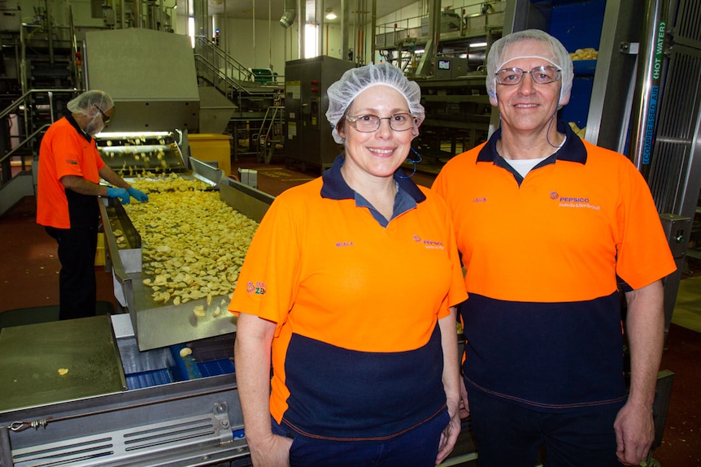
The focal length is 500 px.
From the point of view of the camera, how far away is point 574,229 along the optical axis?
133 cm

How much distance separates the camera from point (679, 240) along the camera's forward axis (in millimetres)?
1949

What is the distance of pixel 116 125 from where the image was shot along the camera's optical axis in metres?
4.33

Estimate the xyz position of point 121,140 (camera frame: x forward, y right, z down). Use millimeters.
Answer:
(5000, -2288, -935)

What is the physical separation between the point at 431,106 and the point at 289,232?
925 centimetres

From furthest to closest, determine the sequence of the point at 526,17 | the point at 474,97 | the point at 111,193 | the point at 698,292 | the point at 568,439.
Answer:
the point at 474,97, the point at 698,292, the point at 111,193, the point at 526,17, the point at 568,439

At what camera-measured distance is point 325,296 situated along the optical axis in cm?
112

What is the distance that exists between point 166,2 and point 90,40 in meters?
9.96

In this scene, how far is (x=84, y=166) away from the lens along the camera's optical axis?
3.34m

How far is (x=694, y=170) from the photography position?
214 cm

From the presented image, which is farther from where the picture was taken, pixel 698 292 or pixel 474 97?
pixel 474 97

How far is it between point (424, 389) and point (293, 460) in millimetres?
349

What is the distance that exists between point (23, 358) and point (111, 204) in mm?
2047

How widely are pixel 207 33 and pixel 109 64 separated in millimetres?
10249

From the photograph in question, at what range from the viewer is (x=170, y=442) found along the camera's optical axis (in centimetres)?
153

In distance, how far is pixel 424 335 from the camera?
47.7 inches

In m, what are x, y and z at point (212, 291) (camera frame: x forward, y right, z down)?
(1.97, -0.54, 0.23)

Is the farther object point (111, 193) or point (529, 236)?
point (111, 193)

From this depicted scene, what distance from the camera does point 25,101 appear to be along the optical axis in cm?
635

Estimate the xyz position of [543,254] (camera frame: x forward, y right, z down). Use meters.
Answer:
(1.35, 0.52, 0.06)

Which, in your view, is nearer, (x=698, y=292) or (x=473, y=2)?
(x=698, y=292)

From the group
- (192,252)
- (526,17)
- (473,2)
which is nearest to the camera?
(526,17)

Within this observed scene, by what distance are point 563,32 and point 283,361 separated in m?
1.81
